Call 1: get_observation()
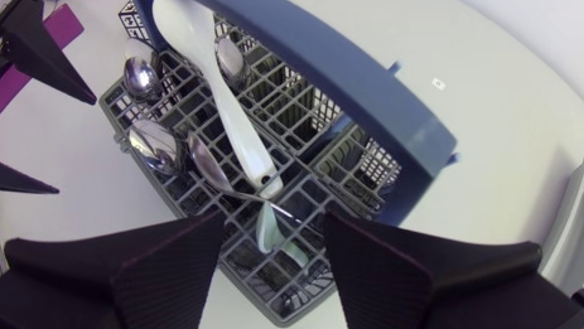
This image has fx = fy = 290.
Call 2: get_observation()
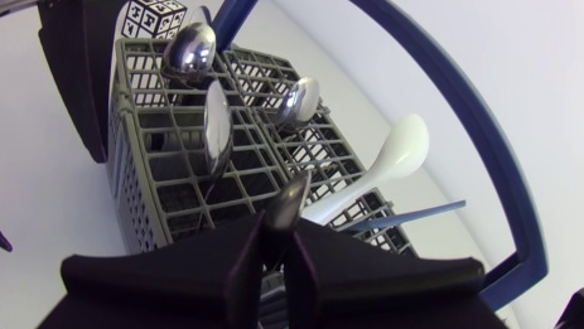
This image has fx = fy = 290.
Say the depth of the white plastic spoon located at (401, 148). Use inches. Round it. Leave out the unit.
5
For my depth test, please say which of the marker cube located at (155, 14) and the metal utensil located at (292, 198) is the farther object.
marker cube
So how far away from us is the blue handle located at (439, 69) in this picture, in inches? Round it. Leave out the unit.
3
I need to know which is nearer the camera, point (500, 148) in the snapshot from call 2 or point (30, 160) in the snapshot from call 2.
point (500, 148) in the snapshot from call 2
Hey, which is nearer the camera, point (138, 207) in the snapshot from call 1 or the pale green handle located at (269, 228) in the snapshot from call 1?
pale green handle located at (269, 228) in the snapshot from call 1
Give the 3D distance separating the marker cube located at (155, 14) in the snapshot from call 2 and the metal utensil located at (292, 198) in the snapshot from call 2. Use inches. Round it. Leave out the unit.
13
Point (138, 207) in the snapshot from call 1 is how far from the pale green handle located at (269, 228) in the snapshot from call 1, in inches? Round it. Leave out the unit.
8
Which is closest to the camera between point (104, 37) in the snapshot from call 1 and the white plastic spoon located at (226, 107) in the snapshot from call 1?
white plastic spoon located at (226, 107) in the snapshot from call 1
